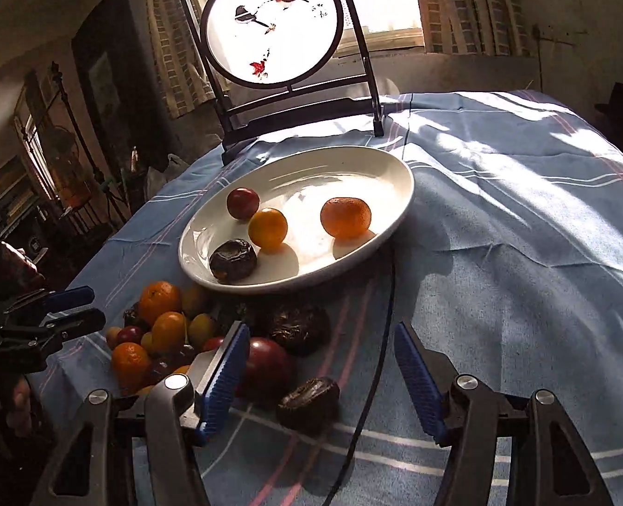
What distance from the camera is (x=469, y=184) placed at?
0.278m

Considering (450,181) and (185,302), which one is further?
(450,181)

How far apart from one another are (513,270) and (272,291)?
6.83 inches

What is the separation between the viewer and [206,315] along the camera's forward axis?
20.8cm

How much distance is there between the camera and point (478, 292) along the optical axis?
0.567ft

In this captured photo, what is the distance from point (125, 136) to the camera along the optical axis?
4.606ft

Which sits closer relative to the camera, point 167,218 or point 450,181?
point 450,181

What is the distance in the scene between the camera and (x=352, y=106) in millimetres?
524

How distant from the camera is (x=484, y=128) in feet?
1.293

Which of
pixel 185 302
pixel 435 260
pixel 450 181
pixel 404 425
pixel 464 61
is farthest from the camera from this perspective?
pixel 464 61

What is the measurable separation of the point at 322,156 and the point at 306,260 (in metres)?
0.189

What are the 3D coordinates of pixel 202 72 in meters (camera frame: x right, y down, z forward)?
(-0.522, -0.842, 1.074)

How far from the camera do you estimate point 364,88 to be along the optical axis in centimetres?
110.0

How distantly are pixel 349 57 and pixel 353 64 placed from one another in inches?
1.54

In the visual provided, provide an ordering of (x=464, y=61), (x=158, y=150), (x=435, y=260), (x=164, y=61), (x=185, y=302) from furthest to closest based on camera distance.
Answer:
(x=158, y=150)
(x=164, y=61)
(x=464, y=61)
(x=185, y=302)
(x=435, y=260)

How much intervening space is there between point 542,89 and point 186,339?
1.376 metres

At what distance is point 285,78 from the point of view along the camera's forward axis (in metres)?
0.516

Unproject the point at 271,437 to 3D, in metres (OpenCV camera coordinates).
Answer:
(-0.024, 0.108, 0.141)

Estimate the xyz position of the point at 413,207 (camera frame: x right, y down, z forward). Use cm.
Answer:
(10.2, -4.6, 27.1)

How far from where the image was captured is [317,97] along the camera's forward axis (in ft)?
3.859

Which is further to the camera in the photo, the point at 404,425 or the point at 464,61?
the point at 464,61

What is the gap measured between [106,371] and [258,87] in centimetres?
57.6
